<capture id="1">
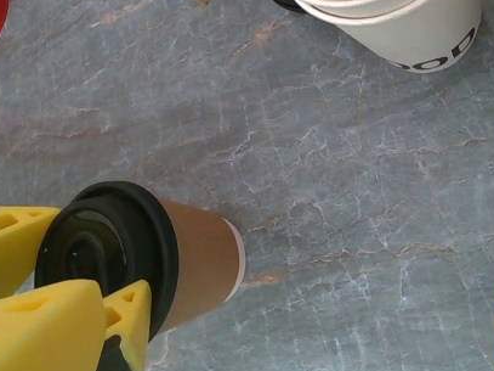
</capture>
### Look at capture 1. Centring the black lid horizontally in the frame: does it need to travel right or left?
right

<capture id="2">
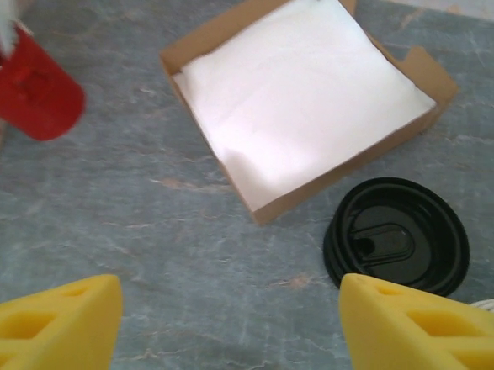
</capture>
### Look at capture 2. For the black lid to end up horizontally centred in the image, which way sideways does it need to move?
left

